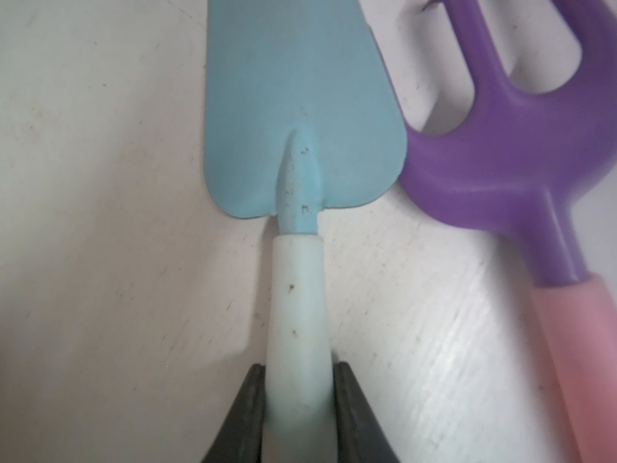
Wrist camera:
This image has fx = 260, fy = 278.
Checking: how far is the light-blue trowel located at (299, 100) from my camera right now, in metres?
approx. 0.097 m
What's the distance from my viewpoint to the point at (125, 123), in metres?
approx. 0.111 m
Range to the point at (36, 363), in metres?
approx. 0.108 m
